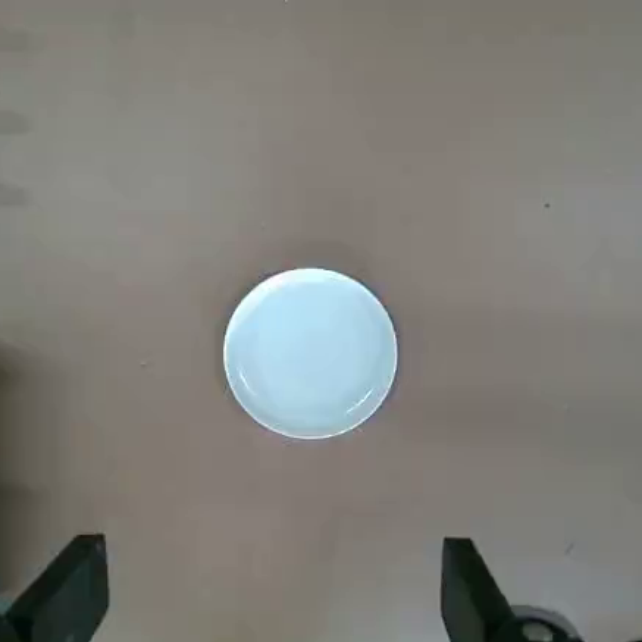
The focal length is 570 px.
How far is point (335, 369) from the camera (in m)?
0.623
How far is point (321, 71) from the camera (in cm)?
57.2
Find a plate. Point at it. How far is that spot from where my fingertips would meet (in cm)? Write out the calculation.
Where the fingertips would meet: at (278, 545), depth ≈ 15.6 cm
Plate: at (309, 353), depth ≈ 62.0 cm
Forward = object depth - fingertip depth = 62.0 - 15.6 = 46.4 cm
Right of the fingertips ≈ 0.9 cm
Down from the fingertips ≈ -5.9 cm
Distance = √(forward² + right² + down²) = √(46.4² + 0.9² + (-5.9)²) = 46.8 cm
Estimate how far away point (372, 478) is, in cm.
66.0
